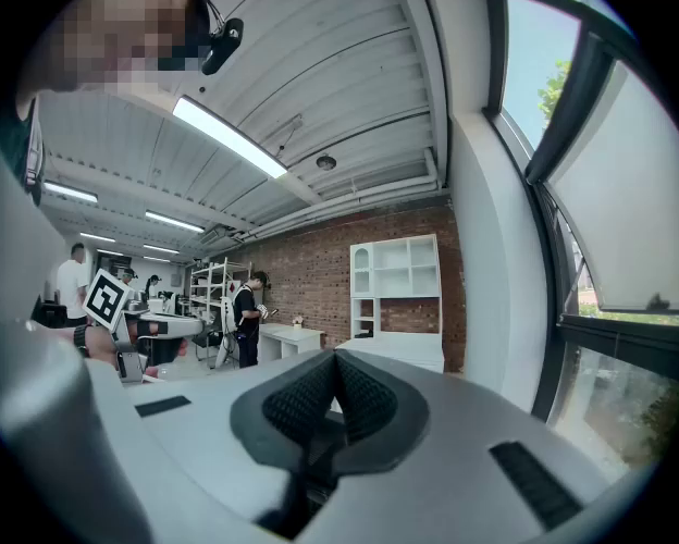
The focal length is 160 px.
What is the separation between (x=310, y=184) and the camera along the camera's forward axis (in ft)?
7.416

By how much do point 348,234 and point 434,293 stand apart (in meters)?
1.458

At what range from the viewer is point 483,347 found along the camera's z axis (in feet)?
3.160

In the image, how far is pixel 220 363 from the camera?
2.208 m

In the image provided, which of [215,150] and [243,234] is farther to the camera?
[243,234]

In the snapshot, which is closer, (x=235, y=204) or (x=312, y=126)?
(x=312, y=126)

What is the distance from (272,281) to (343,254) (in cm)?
160.7

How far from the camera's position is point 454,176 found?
1.387m

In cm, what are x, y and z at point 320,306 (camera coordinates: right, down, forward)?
(-29.6, 53.5, 251.1)

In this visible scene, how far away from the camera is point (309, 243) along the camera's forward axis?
2.785 m

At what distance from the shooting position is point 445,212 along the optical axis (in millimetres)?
1800

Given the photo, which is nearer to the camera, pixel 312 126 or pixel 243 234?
pixel 312 126

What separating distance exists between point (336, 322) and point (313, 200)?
6.228 ft

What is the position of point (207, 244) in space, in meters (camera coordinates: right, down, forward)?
(-3.566, -0.739, 3.678)

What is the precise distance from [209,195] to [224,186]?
457mm

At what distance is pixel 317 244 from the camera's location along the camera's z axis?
269.5 cm

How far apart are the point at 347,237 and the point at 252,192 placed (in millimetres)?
1729

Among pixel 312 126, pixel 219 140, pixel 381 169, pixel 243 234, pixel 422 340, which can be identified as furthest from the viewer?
pixel 243 234

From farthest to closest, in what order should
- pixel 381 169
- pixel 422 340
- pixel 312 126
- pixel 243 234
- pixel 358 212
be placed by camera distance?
pixel 243 234
pixel 358 212
pixel 381 169
pixel 422 340
pixel 312 126

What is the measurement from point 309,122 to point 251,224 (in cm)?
280.7

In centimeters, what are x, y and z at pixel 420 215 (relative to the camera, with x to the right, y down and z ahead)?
(106.2, -73.1, 195.6)

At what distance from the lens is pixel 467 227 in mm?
1318

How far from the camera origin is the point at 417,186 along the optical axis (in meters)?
1.705
